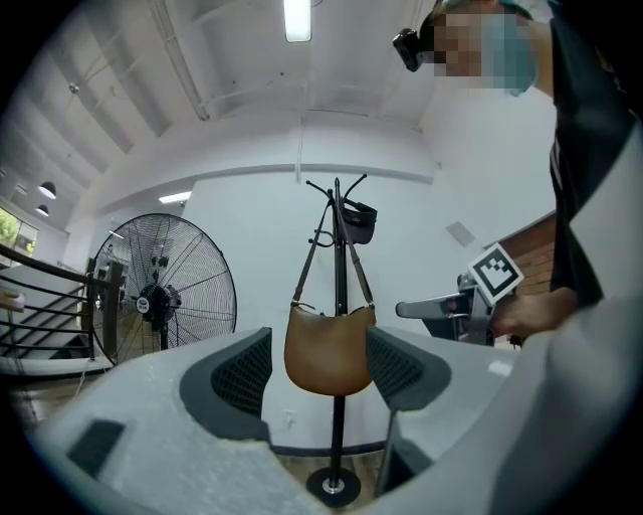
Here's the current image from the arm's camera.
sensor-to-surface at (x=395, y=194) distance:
45.5 inches
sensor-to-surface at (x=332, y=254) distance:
38.0 inches
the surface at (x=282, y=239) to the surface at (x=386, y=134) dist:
64.1 inches
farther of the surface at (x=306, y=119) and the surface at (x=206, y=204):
the surface at (x=306, y=119)
